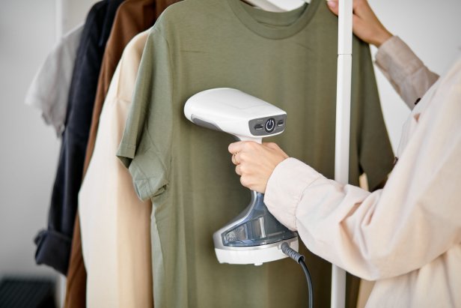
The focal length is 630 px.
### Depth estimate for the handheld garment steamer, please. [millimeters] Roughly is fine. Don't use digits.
Nine hundred sixty-eight millimetres

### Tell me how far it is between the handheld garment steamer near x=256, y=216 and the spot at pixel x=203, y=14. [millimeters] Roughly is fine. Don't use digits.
Three hundred twenty-five millimetres

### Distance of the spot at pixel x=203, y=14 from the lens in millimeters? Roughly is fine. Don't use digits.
Nine hundred ninety-one millimetres

